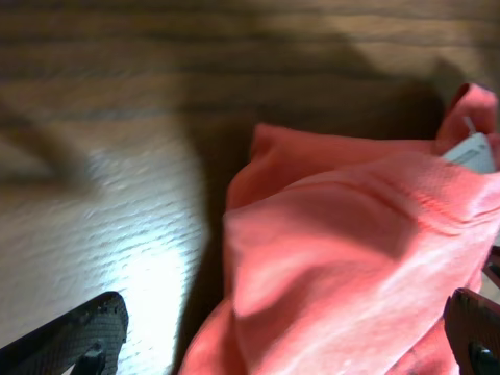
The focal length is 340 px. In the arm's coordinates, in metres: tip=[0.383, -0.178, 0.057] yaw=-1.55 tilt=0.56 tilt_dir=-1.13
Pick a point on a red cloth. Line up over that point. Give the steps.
Red cloth: pixel (364, 220)
Where the gripper would land: (239, 262)
Gap right in the image ≈ 0.044 m
Gap up in the image ≈ 0.014 m
Image right, in the arm's axes = (cos(yaw), sin(yaw)) = (cos(-1.55), sin(-1.55)) = (0.021, -1.000)
Image up, in the arm's axes = (-sin(yaw), cos(yaw)) = (1.000, 0.021)
Move = gap right × image right + gap up × image up = 0.044 × (0.021, -1.000) + 0.014 × (1.000, 0.021) = (0.015, -0.044) m
Goal = tip + move = (0.383, -0.178) + (0.015, -0.044) = (0.398, -0.222) m
Distance to move = √(0.015² + (-0.044)²) = 0.046 m
Lined up before the move (within 0.02 m)? 0.046 ≥ 0.02, so no
